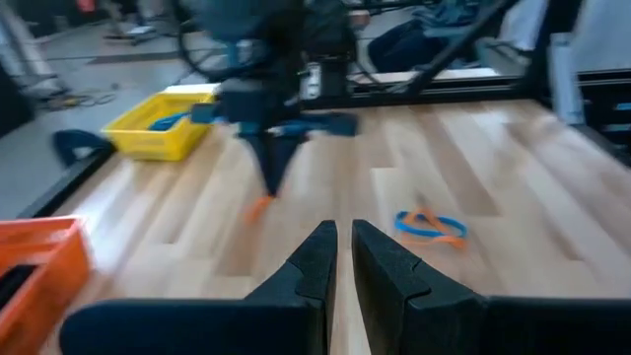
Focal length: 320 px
**The point at (454,168) — depth, in m? Number only.**
0.422

**Which is closest to the camera between the point at (496,200) and the point at (172,74)?**
point at (496,200)

**In this picture, how far from the camera is the point at (388,195), in m? Number only.**
0.386

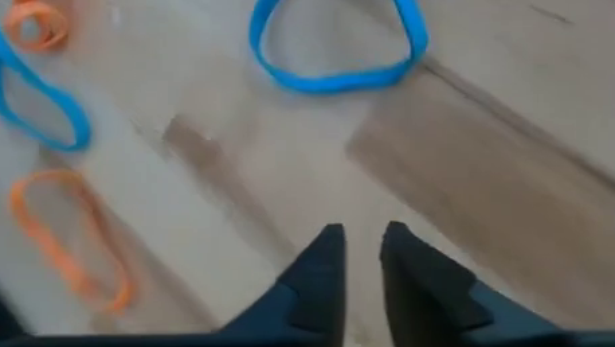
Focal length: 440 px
**The point at (560,158) — depth, in m? Number only.**
0.115

**Which is closest to the camera between the point at (590,84) and the point at (228,70)?**
point at (590,84)

**In this picture, how far from the camera is the point at (555,180), in m? Number only.**
0.117

